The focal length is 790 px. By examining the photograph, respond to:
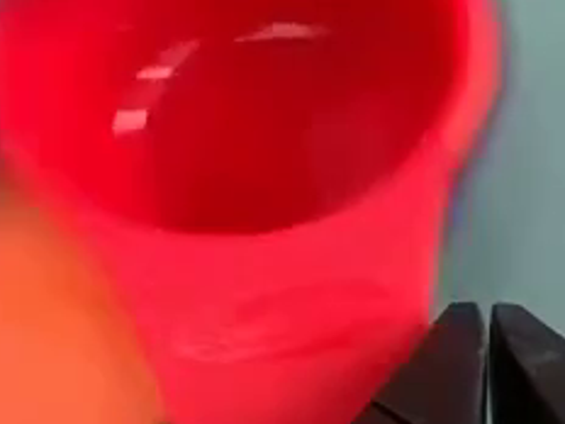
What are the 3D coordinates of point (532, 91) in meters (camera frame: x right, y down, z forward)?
(0.057, -0.027, 0.174)

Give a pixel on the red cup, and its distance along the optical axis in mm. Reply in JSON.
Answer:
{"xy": [235, 47], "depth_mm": 134}

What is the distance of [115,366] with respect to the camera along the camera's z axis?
102mm

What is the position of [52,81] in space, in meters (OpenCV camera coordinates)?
(-0.031, -0.018, 0.117)

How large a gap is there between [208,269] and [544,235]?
0.292 ft

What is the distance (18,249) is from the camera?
0.107m

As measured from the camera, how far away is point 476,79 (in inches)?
4.10

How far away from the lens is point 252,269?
3.82 inches

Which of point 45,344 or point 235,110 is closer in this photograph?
point 45,344

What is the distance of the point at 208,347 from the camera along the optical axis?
9.6cm

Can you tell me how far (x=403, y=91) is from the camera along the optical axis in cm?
12.2

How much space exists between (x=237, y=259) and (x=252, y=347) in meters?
0.011

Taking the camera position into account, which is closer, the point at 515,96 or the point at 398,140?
the point at 398,140

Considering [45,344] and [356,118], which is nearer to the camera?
[45,344]

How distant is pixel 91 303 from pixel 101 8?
0.045 m

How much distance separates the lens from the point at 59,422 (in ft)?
0.332

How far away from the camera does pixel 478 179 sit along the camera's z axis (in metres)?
0.167

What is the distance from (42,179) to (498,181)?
97mm
